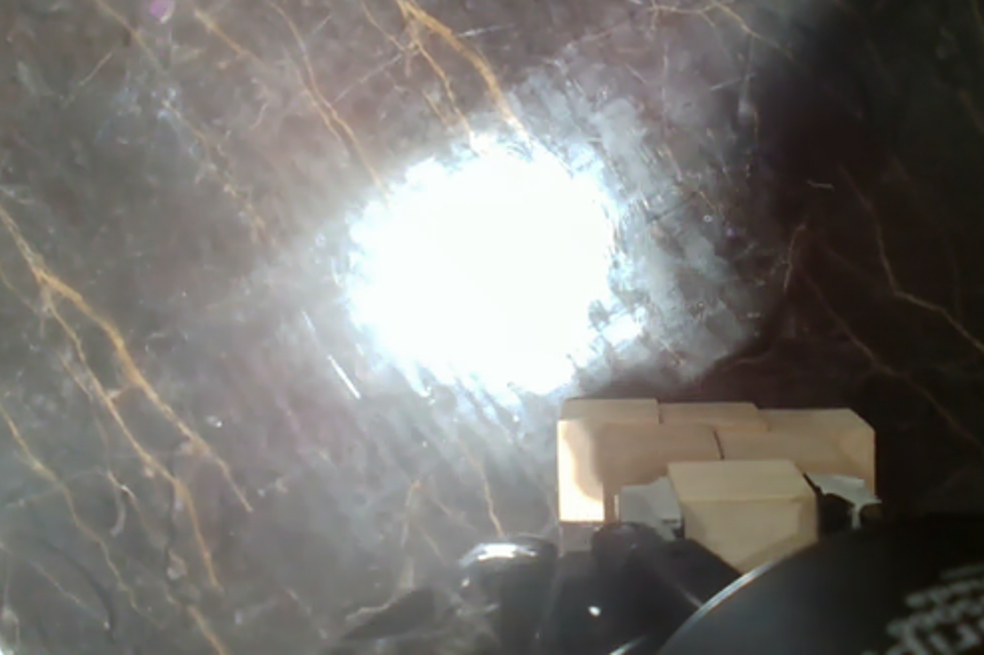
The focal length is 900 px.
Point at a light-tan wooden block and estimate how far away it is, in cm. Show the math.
Position in the image: (733, 416)
Opposite edges: (661, 417), (759, 417)
Apparent span = 759 - 661 = 98 px
Actual span ~ 3.0 cm
Distance from the camera = focal length * actual span / apparent span = 900 * 3.0 / 98 = 27.6 cm
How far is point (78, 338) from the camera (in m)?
0.294
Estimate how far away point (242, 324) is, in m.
0.291
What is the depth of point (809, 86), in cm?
27.5
